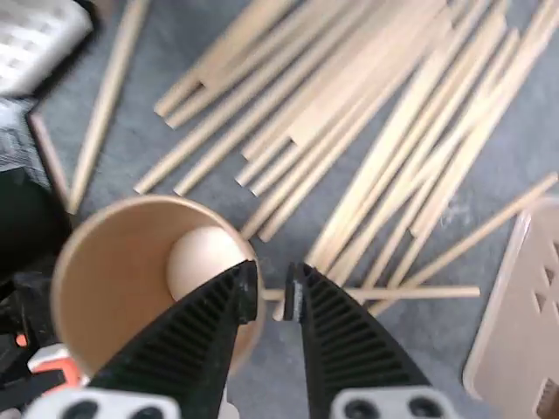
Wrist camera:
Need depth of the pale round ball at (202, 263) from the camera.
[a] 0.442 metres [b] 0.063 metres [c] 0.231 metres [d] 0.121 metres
c
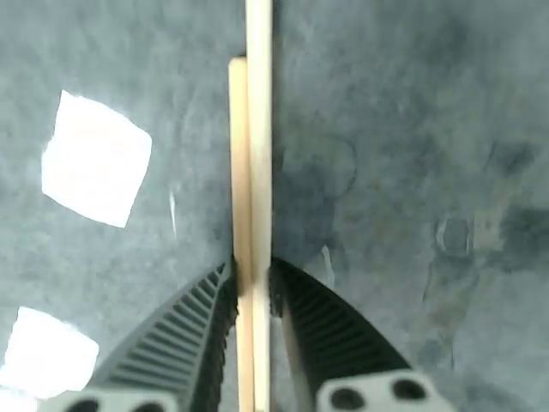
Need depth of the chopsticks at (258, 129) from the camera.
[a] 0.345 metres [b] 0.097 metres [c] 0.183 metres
b
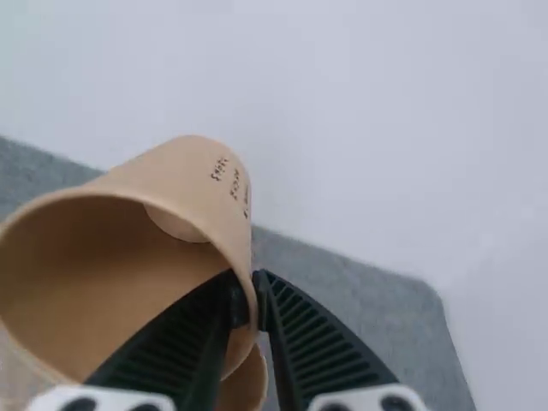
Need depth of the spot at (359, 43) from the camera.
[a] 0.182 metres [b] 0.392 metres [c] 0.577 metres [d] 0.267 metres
b
